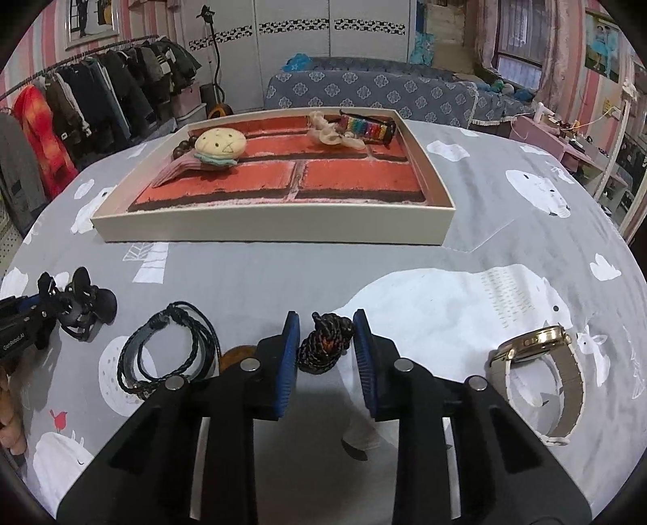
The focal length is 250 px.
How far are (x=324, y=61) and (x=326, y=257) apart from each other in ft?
10.38

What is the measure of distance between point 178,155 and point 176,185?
0.228 ft

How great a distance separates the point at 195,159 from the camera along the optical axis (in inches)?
9.85

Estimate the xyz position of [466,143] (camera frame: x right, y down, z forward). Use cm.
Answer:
(21.7, -17.3, 30.6)

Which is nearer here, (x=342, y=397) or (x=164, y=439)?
(x=164, y=439)

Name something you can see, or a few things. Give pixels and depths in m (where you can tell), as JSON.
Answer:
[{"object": "black-and-orange braided band", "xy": [324, 347]}, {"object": "burger-shaped plush clip", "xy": [220, 145], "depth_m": 0.241}, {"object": "rainbow bracelet", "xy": [366, 129]}, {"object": "cream scrunchie", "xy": [332, 133], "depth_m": 0.261}, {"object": "beige strap", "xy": [546, 364]}]

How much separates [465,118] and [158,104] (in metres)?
2.44

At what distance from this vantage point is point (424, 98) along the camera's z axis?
120.9cm

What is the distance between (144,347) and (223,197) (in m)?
0.16

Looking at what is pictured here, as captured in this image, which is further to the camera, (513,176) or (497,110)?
(497,110)

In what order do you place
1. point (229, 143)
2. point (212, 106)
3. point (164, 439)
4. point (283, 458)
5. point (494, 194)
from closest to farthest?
point (164, 439), point (283, 458), point (494, 194), point (229, 143), point (212, 106)

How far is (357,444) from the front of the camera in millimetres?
93

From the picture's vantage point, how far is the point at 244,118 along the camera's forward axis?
330mm

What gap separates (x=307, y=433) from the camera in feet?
0.32

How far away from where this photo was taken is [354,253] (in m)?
0.17

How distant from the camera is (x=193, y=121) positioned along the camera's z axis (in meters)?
2.34

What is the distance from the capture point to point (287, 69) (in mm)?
1935

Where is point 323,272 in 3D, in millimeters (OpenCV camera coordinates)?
(0, 10, 165)
